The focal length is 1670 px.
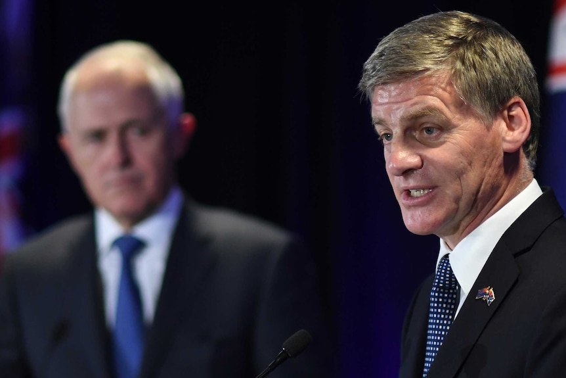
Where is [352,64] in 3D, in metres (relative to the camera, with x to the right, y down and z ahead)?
(0.29, -0.53, 7.04)

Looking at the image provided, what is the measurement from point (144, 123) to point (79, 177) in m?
2.17

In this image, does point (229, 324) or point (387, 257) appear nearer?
point (229, 324)

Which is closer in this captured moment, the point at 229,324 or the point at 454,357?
the point at 454,357

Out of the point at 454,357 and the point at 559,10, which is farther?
the point at 559,10

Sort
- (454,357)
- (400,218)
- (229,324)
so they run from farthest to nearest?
(400,218) → (229,324) → (454,357)

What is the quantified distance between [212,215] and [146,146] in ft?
1.27

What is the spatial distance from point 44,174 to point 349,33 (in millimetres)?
2006

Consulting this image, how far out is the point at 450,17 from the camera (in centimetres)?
354

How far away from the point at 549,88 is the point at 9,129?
144 inches

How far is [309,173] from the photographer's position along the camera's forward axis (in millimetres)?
7430

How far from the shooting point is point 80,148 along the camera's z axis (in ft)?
20.0

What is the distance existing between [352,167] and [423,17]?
11.6 feet

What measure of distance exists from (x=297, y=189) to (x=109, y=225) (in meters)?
1.48

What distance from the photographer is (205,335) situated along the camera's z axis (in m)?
5.66

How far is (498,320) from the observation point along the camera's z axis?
10.4 ft

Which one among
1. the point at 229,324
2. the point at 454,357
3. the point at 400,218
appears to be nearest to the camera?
the point at 454,357

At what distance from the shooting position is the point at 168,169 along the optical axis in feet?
20.3

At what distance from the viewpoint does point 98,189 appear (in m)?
6.07

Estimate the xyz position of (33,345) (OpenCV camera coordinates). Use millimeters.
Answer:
(-879, 551, 5891)

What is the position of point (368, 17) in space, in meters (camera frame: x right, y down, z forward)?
(0.35, -0.71, 6.87)

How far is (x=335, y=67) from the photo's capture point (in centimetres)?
716

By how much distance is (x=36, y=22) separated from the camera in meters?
8.19
